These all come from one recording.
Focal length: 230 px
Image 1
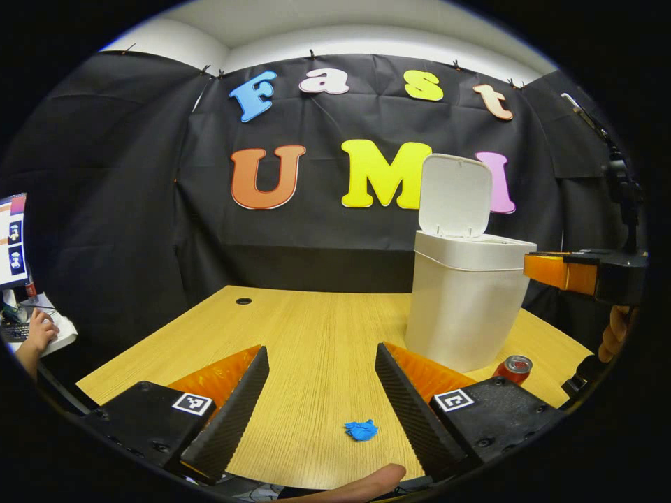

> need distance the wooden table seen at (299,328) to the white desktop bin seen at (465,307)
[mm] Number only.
371
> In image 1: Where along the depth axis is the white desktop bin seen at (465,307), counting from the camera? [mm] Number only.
271
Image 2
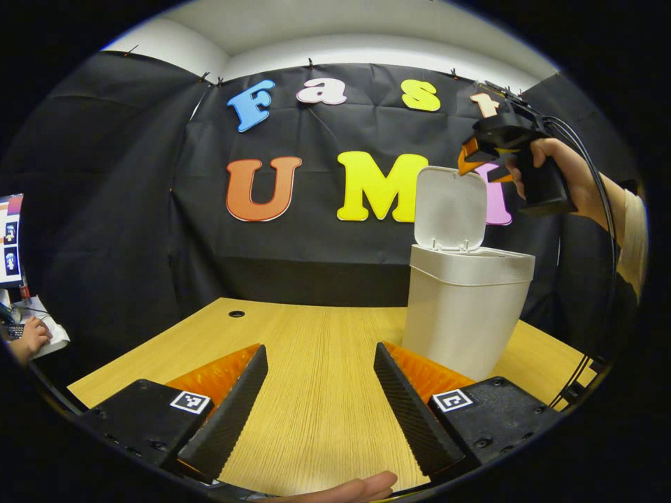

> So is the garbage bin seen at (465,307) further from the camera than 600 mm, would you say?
No
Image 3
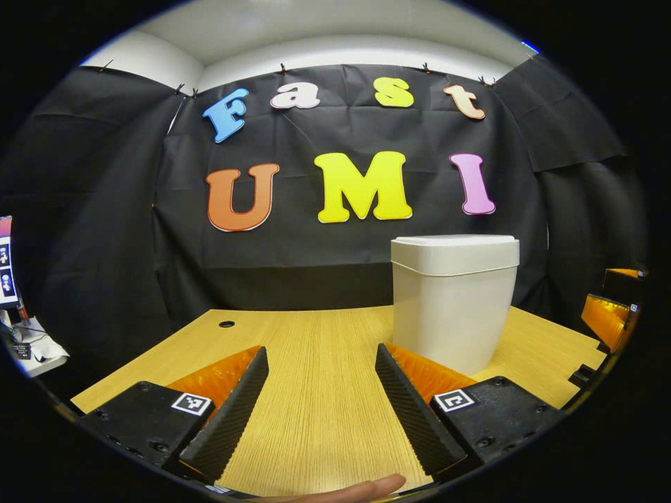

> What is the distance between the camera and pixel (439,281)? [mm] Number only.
274
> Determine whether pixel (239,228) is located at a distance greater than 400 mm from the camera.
Yes
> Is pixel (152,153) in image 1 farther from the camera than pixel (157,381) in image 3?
Yes
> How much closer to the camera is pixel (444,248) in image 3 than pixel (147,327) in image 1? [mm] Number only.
291
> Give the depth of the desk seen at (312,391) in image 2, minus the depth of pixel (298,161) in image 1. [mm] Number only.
-418
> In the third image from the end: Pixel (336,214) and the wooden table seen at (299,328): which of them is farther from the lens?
pixel (336,214)
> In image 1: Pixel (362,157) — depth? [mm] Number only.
719
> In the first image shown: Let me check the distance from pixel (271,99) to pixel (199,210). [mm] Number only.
609
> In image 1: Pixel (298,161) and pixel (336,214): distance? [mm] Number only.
264
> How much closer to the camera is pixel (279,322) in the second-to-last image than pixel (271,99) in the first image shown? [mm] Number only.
131
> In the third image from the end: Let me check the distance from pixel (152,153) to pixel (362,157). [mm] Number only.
789
